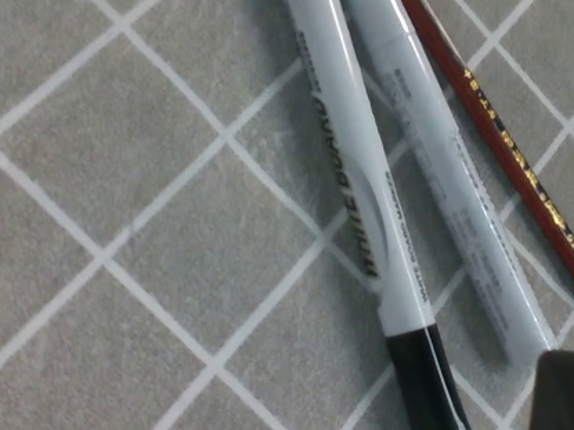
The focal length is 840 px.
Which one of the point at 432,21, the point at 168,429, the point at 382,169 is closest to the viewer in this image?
the point at 168,429

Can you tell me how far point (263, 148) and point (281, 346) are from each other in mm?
54

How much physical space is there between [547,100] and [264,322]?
4.97 inches

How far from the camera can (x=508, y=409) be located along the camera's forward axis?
9.60 inches

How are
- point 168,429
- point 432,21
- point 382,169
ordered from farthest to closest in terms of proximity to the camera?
point 432,21 → point 382,169 → point 168,429

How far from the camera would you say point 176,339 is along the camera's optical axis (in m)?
0.209

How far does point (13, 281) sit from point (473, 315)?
0.130 metres

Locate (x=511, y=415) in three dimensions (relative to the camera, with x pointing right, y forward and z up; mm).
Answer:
(66, 244, -59)

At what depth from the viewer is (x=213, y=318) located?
21.3 centimetres

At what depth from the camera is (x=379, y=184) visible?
0.742ft

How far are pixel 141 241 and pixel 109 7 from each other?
61mm

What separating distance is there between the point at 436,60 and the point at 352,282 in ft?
0.250

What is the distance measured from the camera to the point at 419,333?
0.727ft

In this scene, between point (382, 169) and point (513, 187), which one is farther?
point (513, 187)

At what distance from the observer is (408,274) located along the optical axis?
22.4 centimetres

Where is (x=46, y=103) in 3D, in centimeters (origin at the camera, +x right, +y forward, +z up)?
(-5.9, 20.8, 2.7)

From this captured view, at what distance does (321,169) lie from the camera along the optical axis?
0.772 ft

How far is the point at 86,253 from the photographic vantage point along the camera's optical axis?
0.204 m

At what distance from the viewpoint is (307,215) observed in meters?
0.230

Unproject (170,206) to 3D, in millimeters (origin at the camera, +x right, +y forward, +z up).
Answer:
(-30, 215, 2)

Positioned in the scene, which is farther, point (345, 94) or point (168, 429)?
point (345, 94)

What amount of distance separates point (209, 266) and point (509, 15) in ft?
0.447
